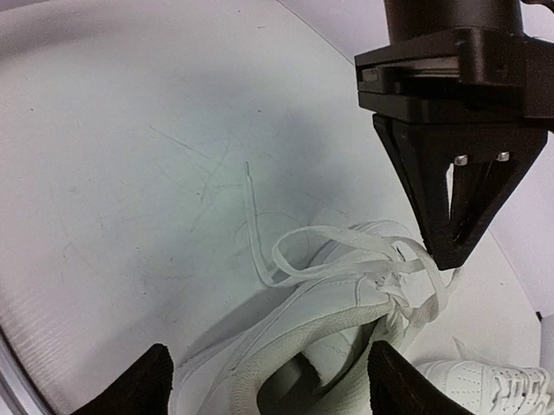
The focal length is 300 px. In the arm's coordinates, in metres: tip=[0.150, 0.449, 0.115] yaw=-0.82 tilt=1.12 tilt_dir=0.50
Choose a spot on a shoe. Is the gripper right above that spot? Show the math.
Shoe: pixel (487, 389)
Where the gripper would land: (246, 362)
Offset right in the picture ≈ 0.275 m
Offset up in the picture ≈ -0.047 m
Picture right, in the arm's axes = (cos(yaw), sin(yaw)) = (cos(-0.82), sin(-0.82)) = (0.682, -0.731)
Picture up, in the arm's axes = (-sin(yaw), cos(yaw)) = (0.731, 0.682)
Move = offset right * picture right + offset up * picture up = 0.275 * (0.682, -0.731) + (-0.047) * (0.731, 0.682) = (0.153, -0.233) m
Goal = tip + move = (0.150, 0.449) + (0.153, -0.233) = (0.303, 0.216) m
Length of the move = sqrt(0.153^2 + (-0.233)^2) = 0.279 m
Lined up (within 0.02 m)? 0.279 >= 0.02, so no
